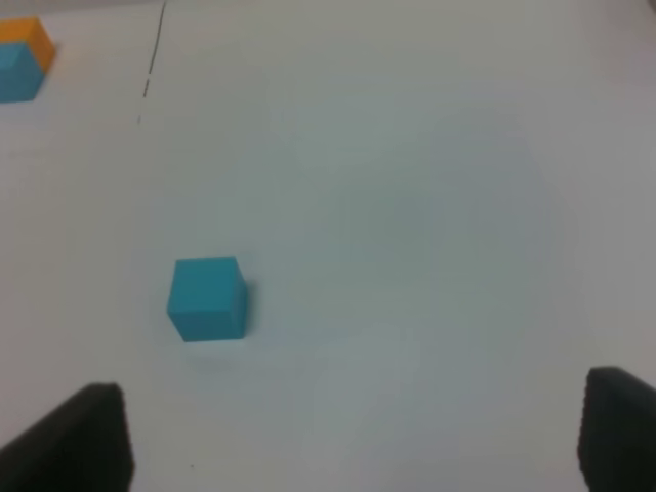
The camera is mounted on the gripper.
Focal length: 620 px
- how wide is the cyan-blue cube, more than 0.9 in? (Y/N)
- Y
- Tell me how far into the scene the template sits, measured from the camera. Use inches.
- 23.2 in
